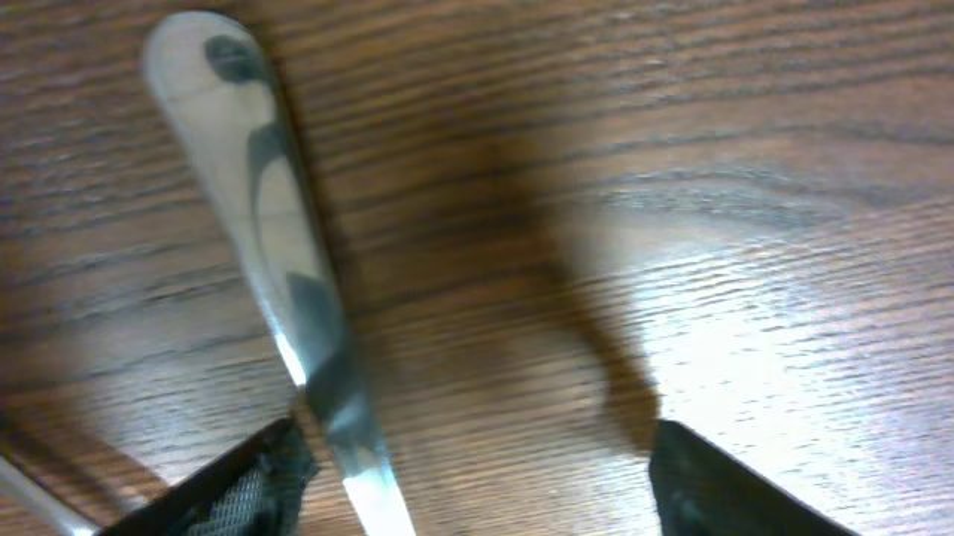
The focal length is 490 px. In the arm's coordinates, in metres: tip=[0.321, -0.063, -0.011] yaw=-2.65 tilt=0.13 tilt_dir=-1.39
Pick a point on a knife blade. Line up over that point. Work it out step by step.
Knife blade: at (206, 72)
Spot straight below the gripper: (471, 435)
Gap right in the image: about -0.042 m
Gap up in the image: about 0.068 m
Image right, in the arm's axes = (cos(yaw), sin(yaw)) = (cos(-2.65), sin(-2.65)) = (-0.882, -0.472)
Image up, in the arm's axes = (-sin(yaw), cos(yaw)) = (0.472, -0.882)
Move = gap right * image right + gap up * image up = -0.042 * (-0.882, -0.472) + 0.068 * (0.472, -0.882) = (0.069, -0.040) m
New position = tip + move = (0.321, -0.063) + (0.069, -0.040) = (0.390, -0.103) m
Distance to move = sqrt(0.069^2 + (-0.040)^2) = 0.080 m
Lined up already (within 0.02 m)? 0.080 >= 0.02, so no
